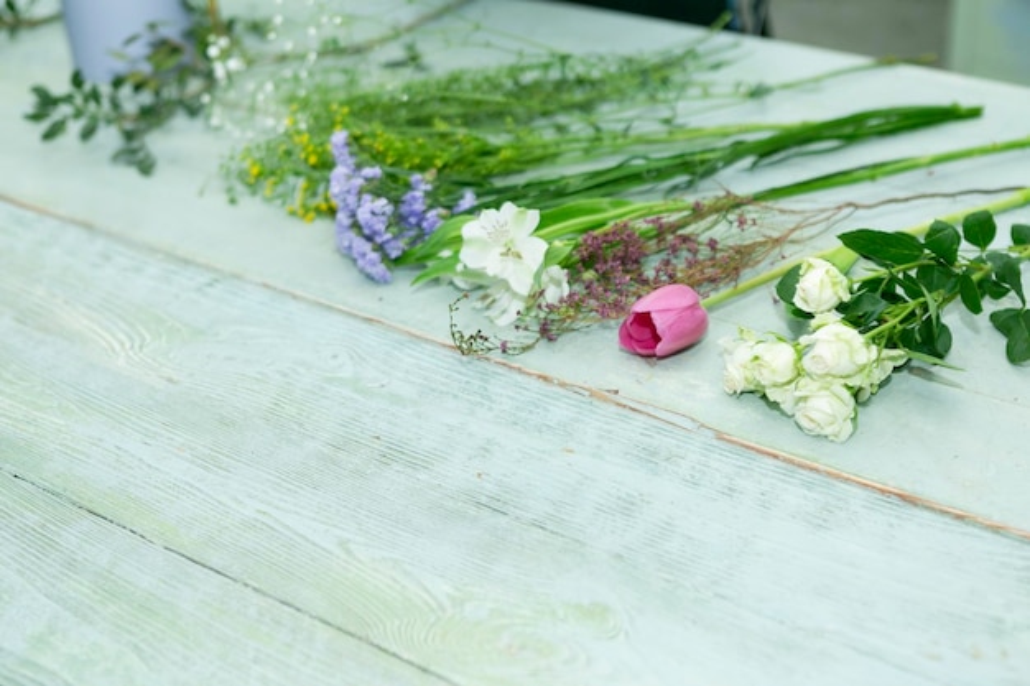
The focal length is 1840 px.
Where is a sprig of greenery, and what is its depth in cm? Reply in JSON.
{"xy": [130, 99], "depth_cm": 178.2}
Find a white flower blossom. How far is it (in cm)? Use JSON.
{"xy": [504, 245], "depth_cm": 127.3}
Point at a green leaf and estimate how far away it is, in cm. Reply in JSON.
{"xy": [884, 245], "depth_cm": 122.2}
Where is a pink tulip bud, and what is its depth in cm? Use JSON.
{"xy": [663, 321], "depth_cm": 123.5}
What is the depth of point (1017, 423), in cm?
119.2
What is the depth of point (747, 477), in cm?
116.5
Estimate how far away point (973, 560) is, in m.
1.098
